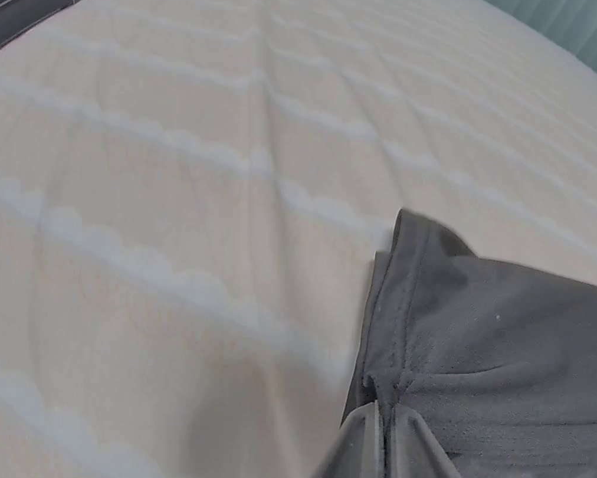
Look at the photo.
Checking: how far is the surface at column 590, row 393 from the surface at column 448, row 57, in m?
0.401
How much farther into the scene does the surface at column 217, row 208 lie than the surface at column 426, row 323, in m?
0.032
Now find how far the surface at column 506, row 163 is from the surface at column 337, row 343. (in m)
0.220
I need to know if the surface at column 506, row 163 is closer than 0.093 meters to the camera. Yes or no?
no
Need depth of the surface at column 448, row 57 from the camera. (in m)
0.331
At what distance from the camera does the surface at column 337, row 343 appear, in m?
0.128
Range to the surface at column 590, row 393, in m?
0.116
